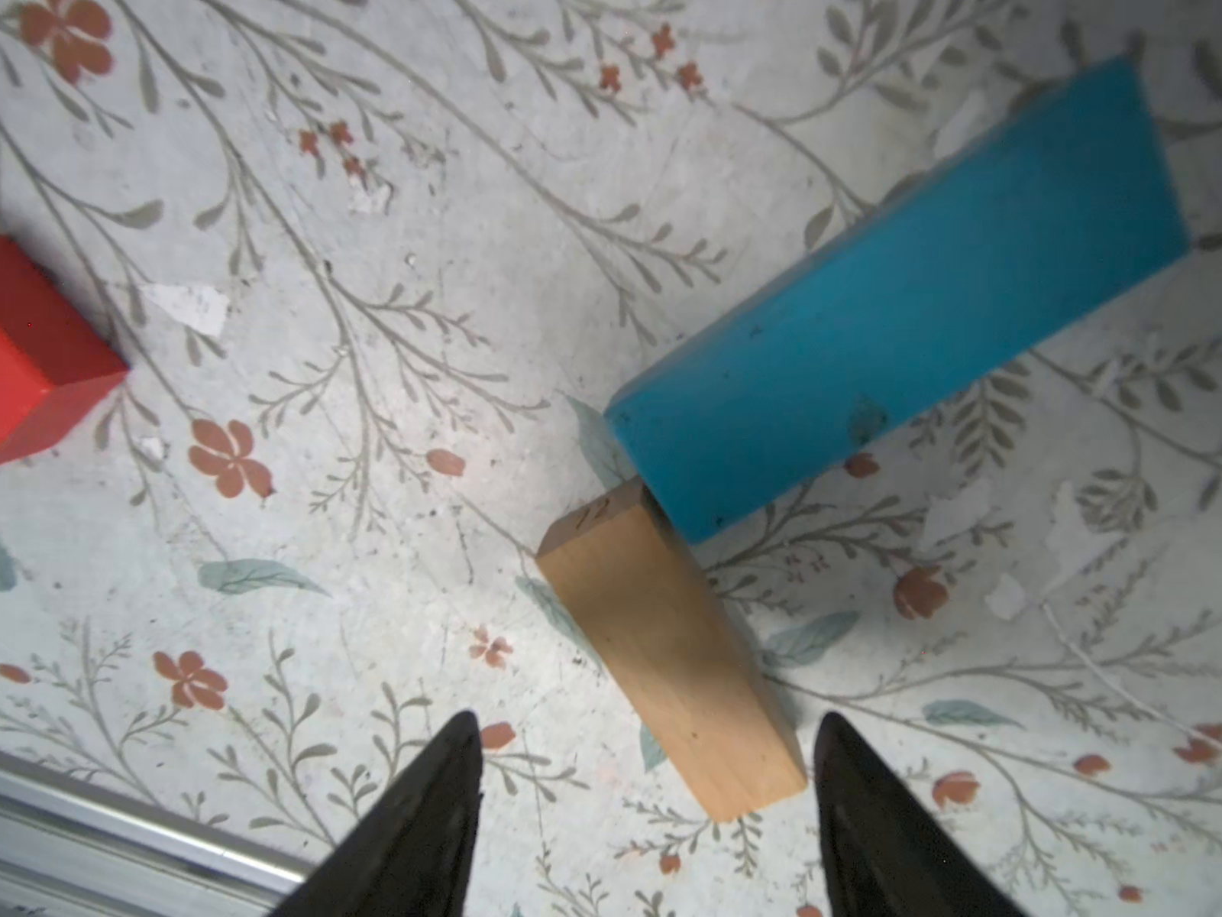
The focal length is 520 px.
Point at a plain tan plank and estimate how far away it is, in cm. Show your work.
Pixel: (622, 571)
Opposite edges: (625, 692), (729, 621)
Apparent span = sqrt((729 - 625)**2 + (692 - 621)**2) = 126 px
Actual span ~ 2.6 cm
Distance = focal length * actual span / apparent span = 520 * 2.6 / 126 = 10.7 cm
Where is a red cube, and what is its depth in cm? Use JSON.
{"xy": [41, 380], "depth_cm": 9.4}
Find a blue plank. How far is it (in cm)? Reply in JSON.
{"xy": [1044, 224], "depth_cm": 7.7}
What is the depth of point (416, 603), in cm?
12.2
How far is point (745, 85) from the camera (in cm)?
8.6
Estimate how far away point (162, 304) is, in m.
0.103
